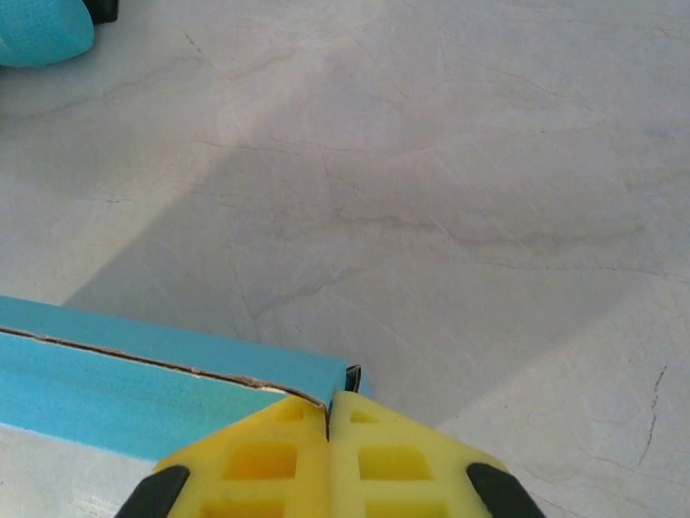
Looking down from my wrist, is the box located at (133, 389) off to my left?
yes
